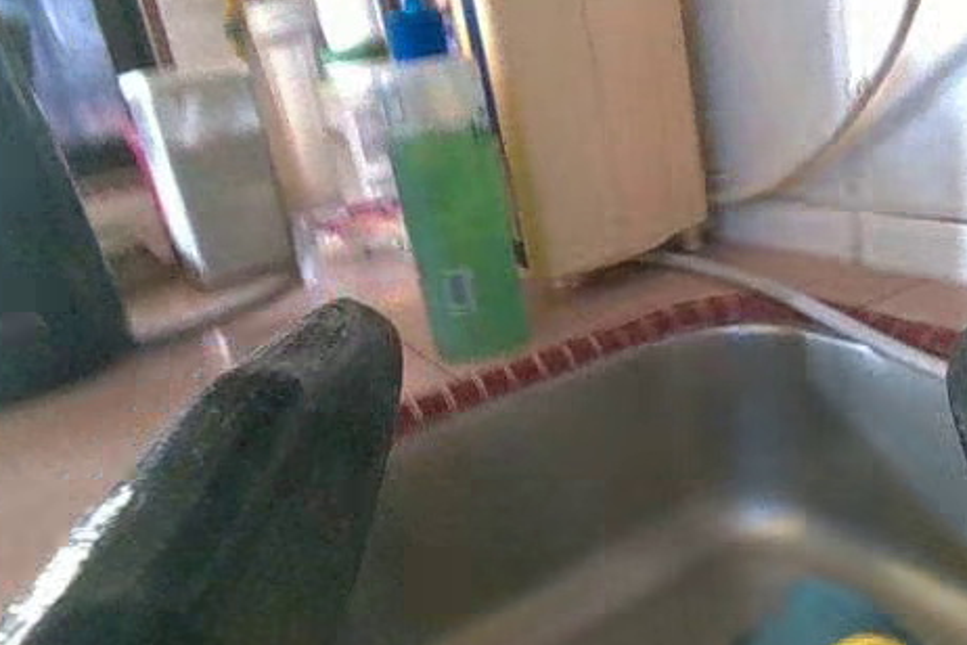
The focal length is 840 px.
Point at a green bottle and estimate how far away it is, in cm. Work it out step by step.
Pixel: (444, 149)
Edges: (412, 10), (491, 355)
Apparent size = sqrt((491 - 412)**2 + (355 - 10)**2) = 354 px
Real size ~ 19.7 cm
Depth = focal length * real size / apparent size = 840 * 19.7 / 354 = 46.7 cm
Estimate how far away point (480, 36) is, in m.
0.509
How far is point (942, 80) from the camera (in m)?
0.465
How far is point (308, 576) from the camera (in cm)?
7.2
